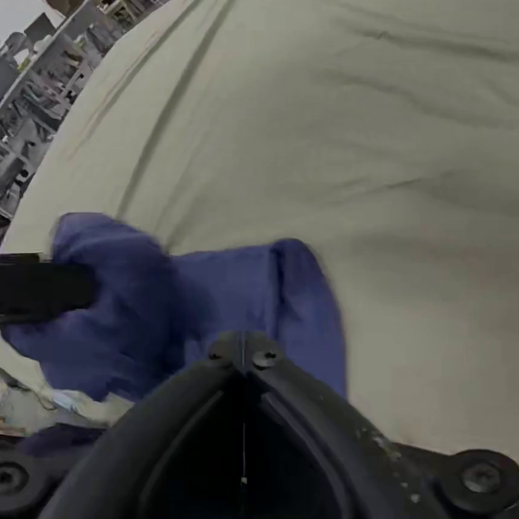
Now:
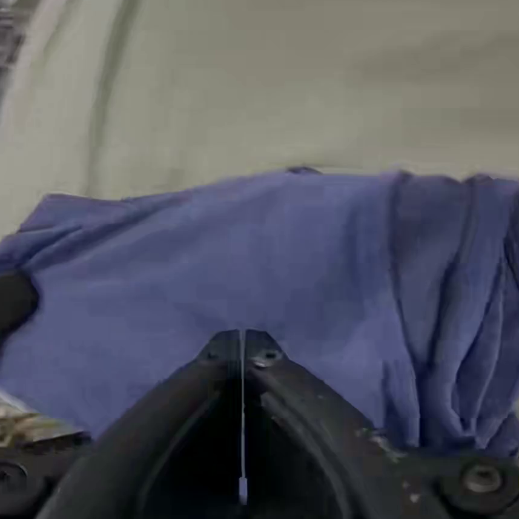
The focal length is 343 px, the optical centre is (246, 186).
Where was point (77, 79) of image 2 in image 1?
[129, 138]
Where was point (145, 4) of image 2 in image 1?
[191, 93]
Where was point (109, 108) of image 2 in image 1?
[148, 170]
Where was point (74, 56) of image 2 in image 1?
[130, 117]
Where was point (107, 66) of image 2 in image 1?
[153, 136]
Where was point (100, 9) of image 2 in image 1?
[158, 83]
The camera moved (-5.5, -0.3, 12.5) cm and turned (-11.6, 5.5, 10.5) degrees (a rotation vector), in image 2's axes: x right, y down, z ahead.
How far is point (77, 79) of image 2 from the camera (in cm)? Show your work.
Match in image 1: (129, 138)
Lens distortion: too large to triangulate
Depth by eye: about 52.5 cm
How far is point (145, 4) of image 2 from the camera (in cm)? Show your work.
Match in image 1: (191, 93)
Lens distortion: too large to triangulate
Depth by eye: about 44.1 cm
